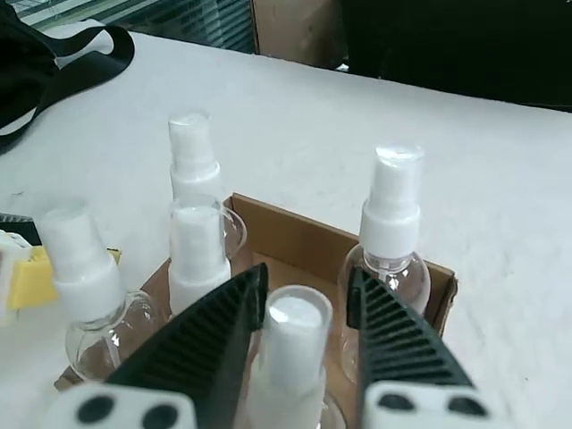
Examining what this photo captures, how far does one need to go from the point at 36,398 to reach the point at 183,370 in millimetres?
216

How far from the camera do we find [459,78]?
1.809ft

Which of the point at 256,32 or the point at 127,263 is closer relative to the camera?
the point at 127,263

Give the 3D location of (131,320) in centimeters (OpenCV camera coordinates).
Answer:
(-6.6, 4.3, 16.4)

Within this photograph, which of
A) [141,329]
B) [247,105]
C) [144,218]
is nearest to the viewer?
[141,329]

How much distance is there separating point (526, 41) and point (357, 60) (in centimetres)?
25.7

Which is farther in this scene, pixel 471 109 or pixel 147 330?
pixel 471 109

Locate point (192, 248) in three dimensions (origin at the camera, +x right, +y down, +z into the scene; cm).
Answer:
(-3.7, 1.2, 14.4)

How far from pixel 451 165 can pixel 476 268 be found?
0.383 feet

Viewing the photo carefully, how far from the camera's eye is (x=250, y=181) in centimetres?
37.1

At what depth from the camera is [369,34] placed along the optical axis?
60.2 centimetres

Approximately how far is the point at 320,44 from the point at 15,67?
109.1cm

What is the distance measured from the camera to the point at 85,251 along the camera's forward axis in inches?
5.56

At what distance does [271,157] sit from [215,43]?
0.926m

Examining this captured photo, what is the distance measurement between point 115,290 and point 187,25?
3.545 ft

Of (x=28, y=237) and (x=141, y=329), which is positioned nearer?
(x=141, y=329)

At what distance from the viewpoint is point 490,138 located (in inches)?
15.69

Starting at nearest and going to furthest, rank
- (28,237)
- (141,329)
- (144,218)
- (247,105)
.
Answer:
1. (141,329)
2. (28,237)
3. (144,218)
4. (247,105)

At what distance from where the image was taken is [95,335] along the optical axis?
157mm

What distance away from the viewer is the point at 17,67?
481 millimetres

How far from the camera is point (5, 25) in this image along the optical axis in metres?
0.450

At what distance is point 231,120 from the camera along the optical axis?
445mm

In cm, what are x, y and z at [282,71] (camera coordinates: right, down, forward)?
(-1.5, -18.4, 51.9)
